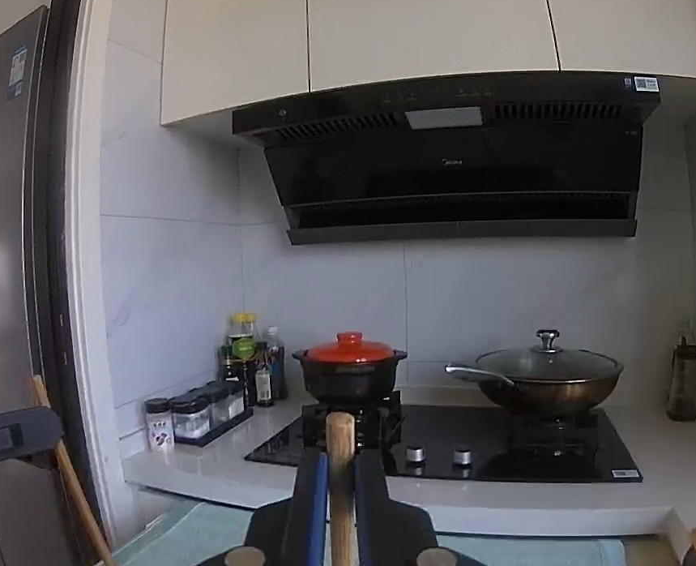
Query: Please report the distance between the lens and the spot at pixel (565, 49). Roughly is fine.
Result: About 0.80 meters.
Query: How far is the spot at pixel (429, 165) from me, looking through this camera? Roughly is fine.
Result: It's 1.10 meters away.
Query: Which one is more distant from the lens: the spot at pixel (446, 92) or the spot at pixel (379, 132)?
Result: The spot at pixel (379, 132), by depth.
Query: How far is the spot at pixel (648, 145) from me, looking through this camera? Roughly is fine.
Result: 1.09 meters from the camera.
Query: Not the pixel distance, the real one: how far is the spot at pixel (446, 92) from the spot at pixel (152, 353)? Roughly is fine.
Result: Around 0.82 meters, point to point.
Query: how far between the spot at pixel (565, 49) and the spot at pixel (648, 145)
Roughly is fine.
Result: 0.47 meters
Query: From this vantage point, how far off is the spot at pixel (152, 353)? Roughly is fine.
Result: About 1.04 meters.
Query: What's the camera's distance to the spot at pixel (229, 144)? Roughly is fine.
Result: 1.37 meters from the camera.
